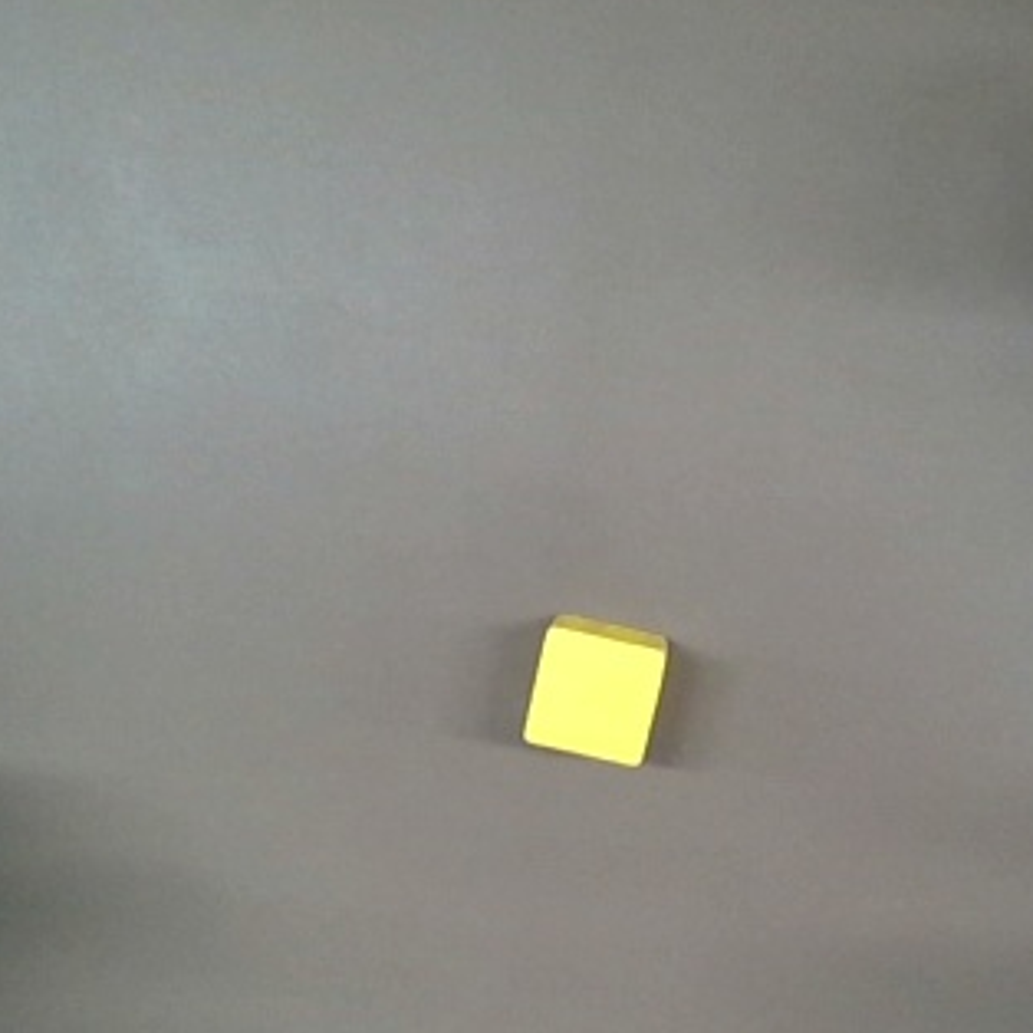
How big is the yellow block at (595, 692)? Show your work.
Actual size ~ 5.5 cm
Endpoints: (582, 758), (610, 626)
Size in pixels = sqrt((610 - 582)**2 + (758 - 626)**2) = 135 px
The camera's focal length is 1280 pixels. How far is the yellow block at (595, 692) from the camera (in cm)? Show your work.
Distance = focal length * actual size / size in pixels = 1280 * 5.5 / 135 = 52.1 cm
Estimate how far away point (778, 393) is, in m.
0.539
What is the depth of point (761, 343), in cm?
53.5
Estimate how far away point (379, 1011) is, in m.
0.600
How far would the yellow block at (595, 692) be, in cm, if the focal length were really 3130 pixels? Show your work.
Distance = focal length * actual size / size in pixels = 3130 * 5.5 / 135 = 127.5 cm
